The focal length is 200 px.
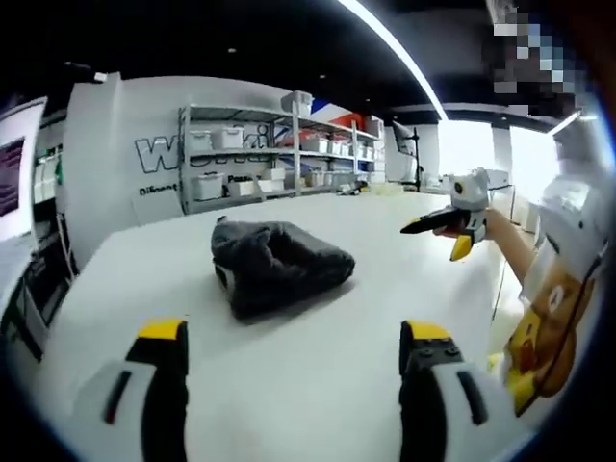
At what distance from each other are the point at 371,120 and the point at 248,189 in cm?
445.0

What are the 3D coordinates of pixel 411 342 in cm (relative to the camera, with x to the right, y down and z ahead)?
(5.2, 5.4, 7.6)

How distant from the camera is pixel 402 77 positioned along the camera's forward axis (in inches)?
121.32

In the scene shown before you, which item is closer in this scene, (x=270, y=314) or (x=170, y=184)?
(x=270, y=314)

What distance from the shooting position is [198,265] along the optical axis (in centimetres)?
38.4

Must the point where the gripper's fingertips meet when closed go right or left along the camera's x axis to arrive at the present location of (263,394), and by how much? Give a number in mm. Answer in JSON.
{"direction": "left", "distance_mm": 32}

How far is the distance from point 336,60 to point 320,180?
2.46m

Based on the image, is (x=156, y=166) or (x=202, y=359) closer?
(x=202, y=359)

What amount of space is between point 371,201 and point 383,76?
3996mm

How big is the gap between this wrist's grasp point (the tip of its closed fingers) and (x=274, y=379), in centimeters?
8.9

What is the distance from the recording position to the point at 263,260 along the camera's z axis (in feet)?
0.71

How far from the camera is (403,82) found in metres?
3.28

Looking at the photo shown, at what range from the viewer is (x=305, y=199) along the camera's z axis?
1.35 m

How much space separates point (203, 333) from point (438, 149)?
21.332 feet

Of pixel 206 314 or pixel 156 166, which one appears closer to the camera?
pixel 206 314

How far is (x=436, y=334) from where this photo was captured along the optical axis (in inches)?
2.94

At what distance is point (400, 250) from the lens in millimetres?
421

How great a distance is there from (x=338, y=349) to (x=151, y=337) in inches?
6.72

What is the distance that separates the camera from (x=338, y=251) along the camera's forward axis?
279 millimetres

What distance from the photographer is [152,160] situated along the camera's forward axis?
199.6 centimetres

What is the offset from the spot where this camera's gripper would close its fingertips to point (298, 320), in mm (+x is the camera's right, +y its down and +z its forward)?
(-3, 58, 105)

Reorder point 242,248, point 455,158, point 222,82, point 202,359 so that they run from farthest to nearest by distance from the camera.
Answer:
point 455,158
point 222,82
point 242,248
point 202,359

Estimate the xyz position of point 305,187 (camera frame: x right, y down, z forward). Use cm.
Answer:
(3.1, -69.6, 318.8)

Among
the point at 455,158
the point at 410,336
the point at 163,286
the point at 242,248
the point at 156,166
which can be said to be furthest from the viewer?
the point at 455,158

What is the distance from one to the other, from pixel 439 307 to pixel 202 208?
2.46 m

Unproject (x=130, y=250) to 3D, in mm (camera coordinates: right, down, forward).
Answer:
(-546, 63, 461)

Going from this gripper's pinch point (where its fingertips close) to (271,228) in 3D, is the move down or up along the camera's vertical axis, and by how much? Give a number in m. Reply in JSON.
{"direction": "up", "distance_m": 0.053}
